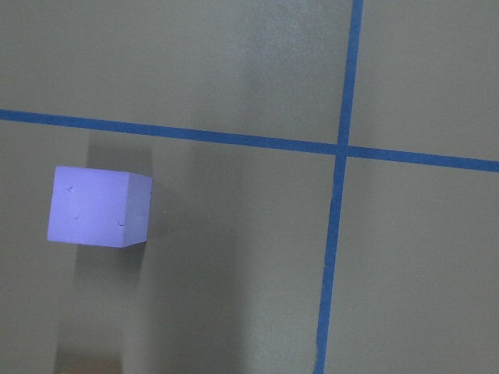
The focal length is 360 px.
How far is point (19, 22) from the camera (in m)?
0.36
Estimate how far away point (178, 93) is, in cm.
34.9
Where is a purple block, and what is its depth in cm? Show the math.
Pixel: (99, 208)
Edge pixels: (51, 202), (148, 212)
Size in pixels = √((148 − 51)² + (212 − 202)²) = 98 px
True size ≈ 8.0 cm
Distance = focal length × true size / size in pixels = 360 × 8.0 / 98 = 29.4 cm
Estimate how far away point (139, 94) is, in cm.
35.0
